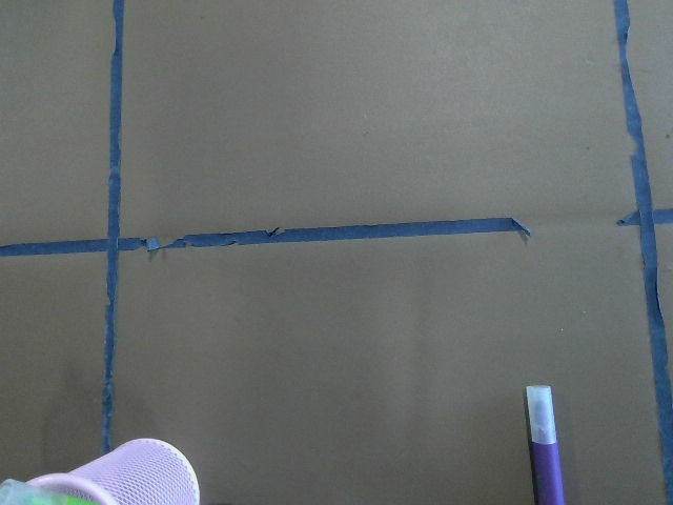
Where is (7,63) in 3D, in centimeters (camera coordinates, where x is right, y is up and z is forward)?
(-28.7, 16.3, 42.0)

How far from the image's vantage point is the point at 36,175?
0.403m

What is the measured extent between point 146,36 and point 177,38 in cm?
2.7

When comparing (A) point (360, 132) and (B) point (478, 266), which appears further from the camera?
(A) point (360, 132)

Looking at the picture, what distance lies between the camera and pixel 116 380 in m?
0.373

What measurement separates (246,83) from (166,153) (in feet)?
0.279

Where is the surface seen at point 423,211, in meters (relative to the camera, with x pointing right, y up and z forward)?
(0.063, 0.029, 0.360)

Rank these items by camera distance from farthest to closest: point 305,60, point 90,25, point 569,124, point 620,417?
point 90,25
point 305,60
point 569,124
point 620,417

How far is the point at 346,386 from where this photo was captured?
35.1 cm

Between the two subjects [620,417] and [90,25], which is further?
[90,25]

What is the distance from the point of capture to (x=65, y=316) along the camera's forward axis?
38.4cm

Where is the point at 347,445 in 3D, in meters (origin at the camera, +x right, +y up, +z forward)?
(0.007, -0.139, 0.346)

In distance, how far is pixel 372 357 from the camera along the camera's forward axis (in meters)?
0.352

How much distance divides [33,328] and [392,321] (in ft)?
0.934

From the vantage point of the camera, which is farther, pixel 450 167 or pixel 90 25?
pixel 90 25

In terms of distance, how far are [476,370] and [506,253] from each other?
86mm

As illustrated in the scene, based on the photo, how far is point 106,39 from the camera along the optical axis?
0.411 metres

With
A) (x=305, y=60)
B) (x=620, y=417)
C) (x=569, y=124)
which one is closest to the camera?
(x=620, y=417)

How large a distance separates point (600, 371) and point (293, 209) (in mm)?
245

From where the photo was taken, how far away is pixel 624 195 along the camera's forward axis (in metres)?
0.344

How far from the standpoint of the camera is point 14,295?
0.392 meters

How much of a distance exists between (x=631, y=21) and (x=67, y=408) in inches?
20.36

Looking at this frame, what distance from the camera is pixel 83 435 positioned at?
37.0cm
